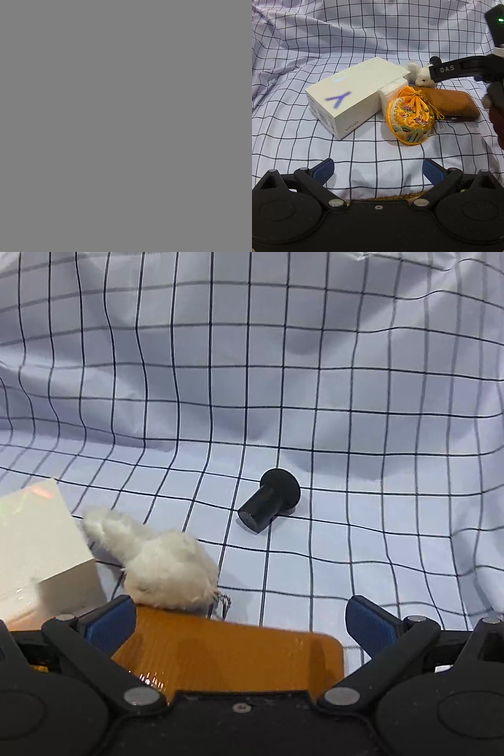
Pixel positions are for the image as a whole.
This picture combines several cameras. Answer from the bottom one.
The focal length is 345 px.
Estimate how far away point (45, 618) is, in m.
0.154
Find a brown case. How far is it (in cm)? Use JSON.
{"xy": [236, 653], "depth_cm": 18.4}
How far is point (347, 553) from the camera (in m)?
0.277
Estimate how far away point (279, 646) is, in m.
0.191
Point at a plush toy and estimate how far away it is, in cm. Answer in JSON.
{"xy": [162, 562], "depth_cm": 19.0}
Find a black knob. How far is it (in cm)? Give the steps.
Location: (269, 500)
Edge pixels: (250, 530), (291, 474)
Apparent size = √((291 - 250)² + (530 - 474)²) = 69 px
Actual size ≈ 5.9 cm
Distance from the camera = focal length · actual size / apparent size = 345 · 5.9 / 69 = 29.5 cm
